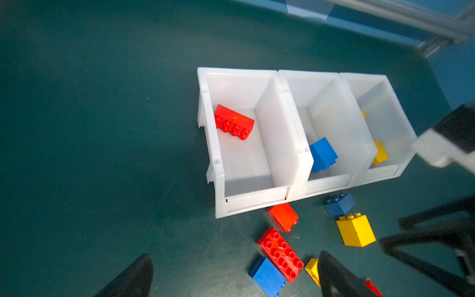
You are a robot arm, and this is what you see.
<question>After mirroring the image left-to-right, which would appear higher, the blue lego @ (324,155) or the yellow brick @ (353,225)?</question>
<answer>the blue lego</answer>
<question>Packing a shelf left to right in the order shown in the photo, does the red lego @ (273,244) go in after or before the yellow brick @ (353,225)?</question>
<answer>before</answer>
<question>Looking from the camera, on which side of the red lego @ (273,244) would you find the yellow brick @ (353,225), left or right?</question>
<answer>right</answer>
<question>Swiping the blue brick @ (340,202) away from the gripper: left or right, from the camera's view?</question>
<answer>right</answer>
